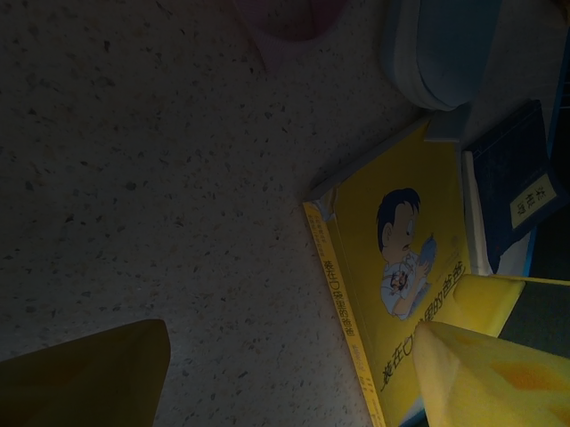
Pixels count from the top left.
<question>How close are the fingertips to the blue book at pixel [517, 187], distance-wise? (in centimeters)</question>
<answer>37.9 cm.</answer>
